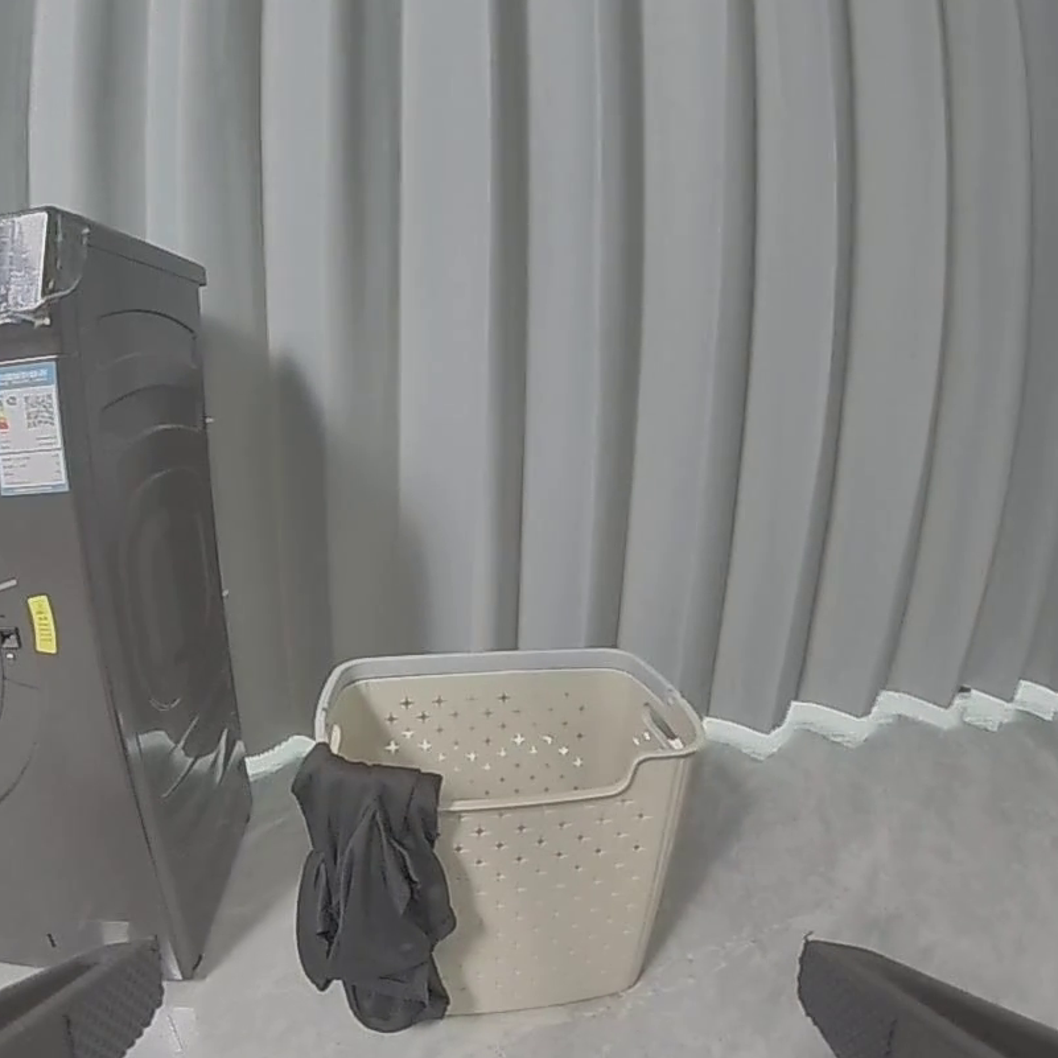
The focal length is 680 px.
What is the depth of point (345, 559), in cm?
112.1
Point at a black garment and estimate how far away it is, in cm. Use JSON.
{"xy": [370, 882], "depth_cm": 57.3}
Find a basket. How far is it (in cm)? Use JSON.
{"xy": [531, 807], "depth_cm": 63.6}
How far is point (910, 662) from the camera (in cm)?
133.7
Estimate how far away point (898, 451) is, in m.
1.14
